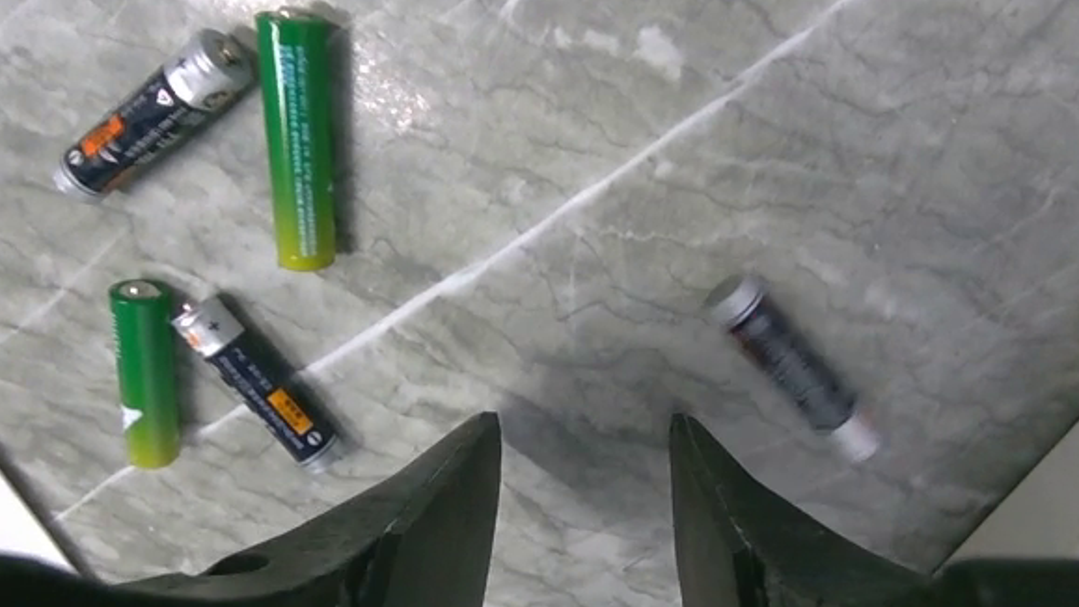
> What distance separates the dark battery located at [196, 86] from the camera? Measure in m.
Approx. 0.119 meters
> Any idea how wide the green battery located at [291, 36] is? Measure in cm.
Approx. 1.0 centimeters
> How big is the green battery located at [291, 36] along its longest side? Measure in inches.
Approx. 1.7 inches
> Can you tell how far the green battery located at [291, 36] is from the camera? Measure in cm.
Approx. 11.4 centimeters
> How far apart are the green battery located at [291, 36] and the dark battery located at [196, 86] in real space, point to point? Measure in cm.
Approx. 1.9 centimeters
